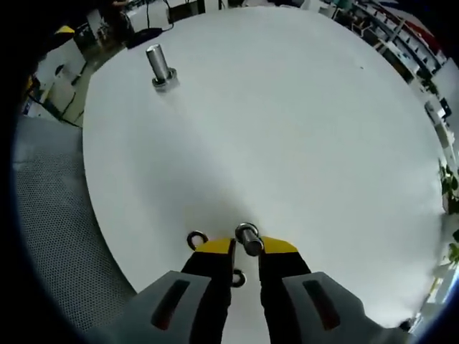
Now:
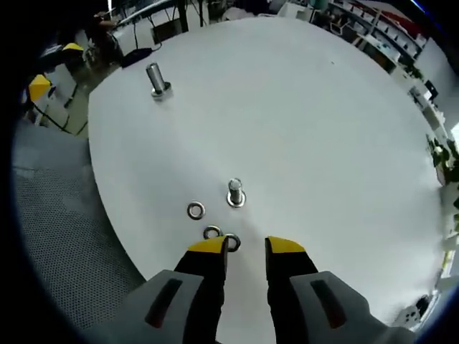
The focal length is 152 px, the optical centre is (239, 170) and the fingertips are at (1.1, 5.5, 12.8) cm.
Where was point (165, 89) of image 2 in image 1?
[169, 78]
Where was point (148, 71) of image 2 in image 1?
[148, 54]
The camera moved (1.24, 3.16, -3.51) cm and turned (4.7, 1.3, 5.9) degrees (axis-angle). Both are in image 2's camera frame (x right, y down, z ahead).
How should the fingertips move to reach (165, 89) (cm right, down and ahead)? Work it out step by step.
Match in image 1: (169, 78)
Lens distortion: too large to triangulate
Depth ≈ 19.6 cm
Right of the camera ≈ -11.9 cm
Down from the camera ≈ -12.9 cm
Offset = (right, down, depth) − fingertips = (-11.9, -12.9, 19.6) − (1.1, 5.5, 12.8) = (-13.0, -18.4, 6.8) cm
Between the fingers? no
